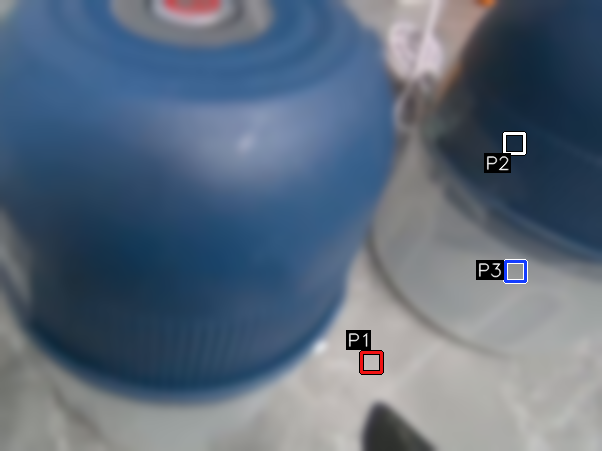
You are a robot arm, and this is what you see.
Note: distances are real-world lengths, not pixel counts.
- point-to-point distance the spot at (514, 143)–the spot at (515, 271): 0.04 metres.
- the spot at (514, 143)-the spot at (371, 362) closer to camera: The spot at (514, 143).
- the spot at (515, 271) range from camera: 0.16 metres.
